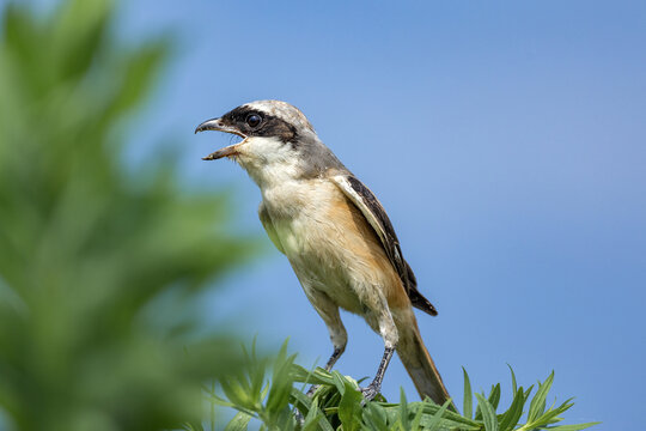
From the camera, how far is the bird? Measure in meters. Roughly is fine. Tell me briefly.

From where the picture was taken, the bird is about 0.51 m away.

